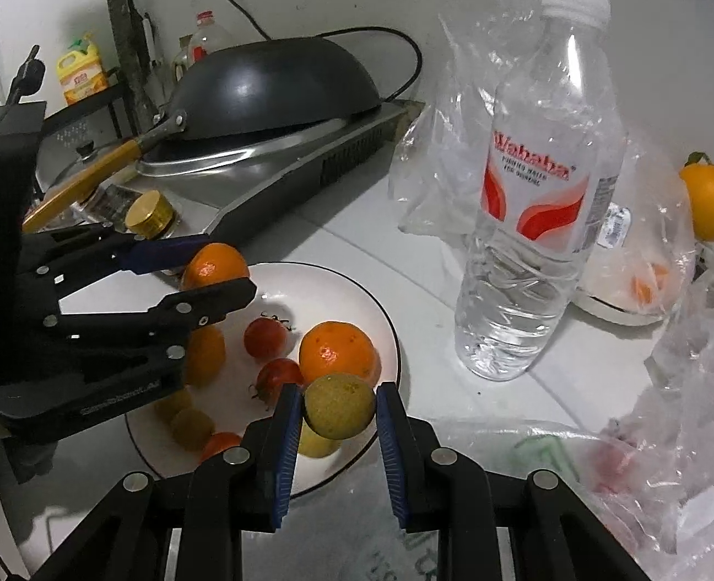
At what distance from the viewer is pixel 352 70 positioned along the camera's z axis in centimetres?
35.9

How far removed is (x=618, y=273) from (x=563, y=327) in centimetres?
6.4

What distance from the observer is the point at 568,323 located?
0.783 ft

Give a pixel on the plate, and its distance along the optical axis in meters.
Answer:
[387,323], 0.207 meters

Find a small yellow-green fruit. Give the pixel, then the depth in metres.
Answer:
(339, 405), 0.109 metres

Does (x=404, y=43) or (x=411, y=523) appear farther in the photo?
(x=404, y=43)

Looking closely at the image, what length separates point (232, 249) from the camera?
0.185m

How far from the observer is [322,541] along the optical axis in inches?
5.49

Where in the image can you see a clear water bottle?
[541,218]

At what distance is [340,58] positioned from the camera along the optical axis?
350 millimetres

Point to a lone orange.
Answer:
(709, 204)

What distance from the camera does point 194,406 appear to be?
192 mm

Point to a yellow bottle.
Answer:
(79, 77)

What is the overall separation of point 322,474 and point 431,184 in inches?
9.60

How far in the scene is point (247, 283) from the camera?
0.172m

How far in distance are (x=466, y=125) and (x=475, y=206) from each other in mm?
62

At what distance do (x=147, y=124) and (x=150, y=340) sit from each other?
3.349 feet

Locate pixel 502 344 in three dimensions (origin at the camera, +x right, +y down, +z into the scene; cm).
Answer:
(8.7, 3.1, 18.8)

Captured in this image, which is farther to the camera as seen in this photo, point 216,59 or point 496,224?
point 216,59

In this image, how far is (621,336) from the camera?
0.225 m

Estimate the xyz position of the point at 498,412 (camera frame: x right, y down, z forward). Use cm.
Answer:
(9.0, 7.6, 19.2)

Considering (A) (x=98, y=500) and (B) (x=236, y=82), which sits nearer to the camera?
(A) (x=98, y=500)
